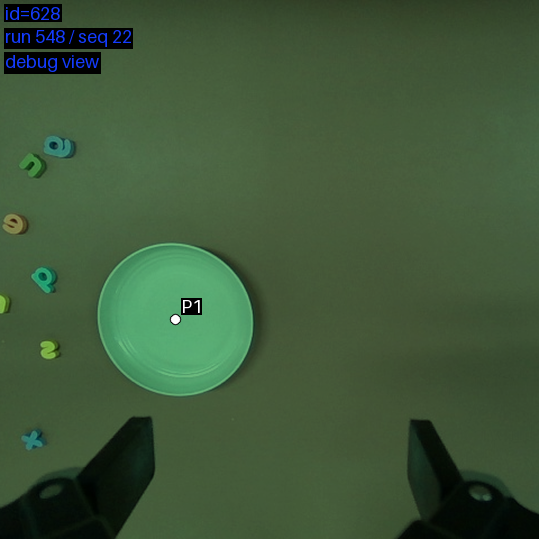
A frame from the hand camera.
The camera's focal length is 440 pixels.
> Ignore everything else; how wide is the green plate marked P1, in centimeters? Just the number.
19.8
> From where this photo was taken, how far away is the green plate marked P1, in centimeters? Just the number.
57.0
